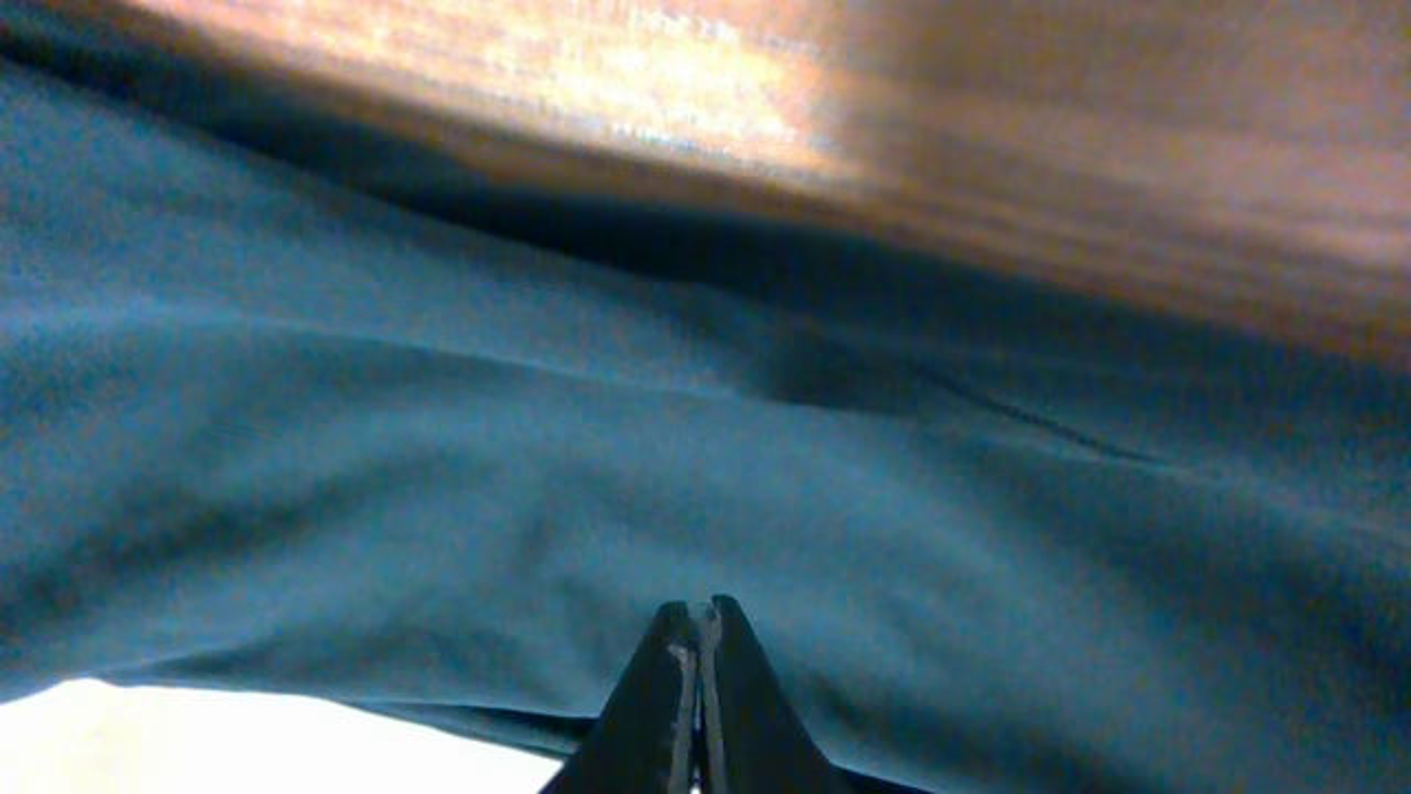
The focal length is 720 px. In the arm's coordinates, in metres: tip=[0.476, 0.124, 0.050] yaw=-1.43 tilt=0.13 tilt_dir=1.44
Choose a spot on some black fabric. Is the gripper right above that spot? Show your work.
Black fabric: pixel (433, 417)
Spot straight below the gripper: (737, 454)
Offset right in the image ≈ -0.067 m
Offset up in the image ≈ 0.003 m
Image right, in the arm's axes = (cos(yaw), sin(yaw)) = (cos(-1.43), sin(-1.43)) = (0.140, -0.990)
Image up, in the arm's axes = (-sin(yaw), cos(yaw)) = (0.990, 0.140)
Move = offset right · image right + offset up · image up = -0.067 · (0.140, -0.990) + 0.003 · (0.990, 0.140) = (-0.006, 0.067) m
Target = tip + move = (0.476, 0.124) + (-0.006, 0.067) = (0.470, 0.191) m
Length of the move = √((-0.006)² + 0.067²) = 0.067 m
Lined up (within 0.02 m)? 0.067 ≥ 0.02, so no
